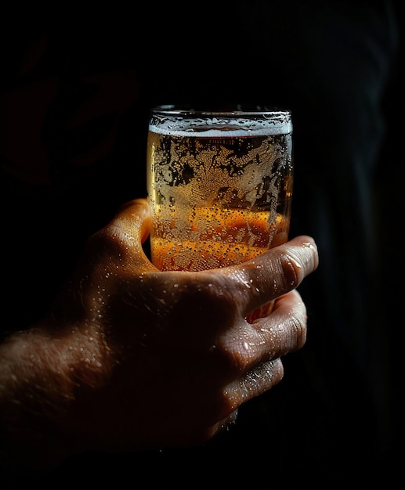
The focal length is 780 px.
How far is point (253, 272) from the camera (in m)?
0.40
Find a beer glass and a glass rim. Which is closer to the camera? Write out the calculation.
Beer glass: pixel (218, 185), depth ≈ 40.8 cm
Glass rim: pixel (219, 110), depth ≈ 46.3 cm
Comparison: 40.8 < 46.3
Closer to the camera: beer glass
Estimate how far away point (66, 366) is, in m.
0.39
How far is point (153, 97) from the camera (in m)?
0.54
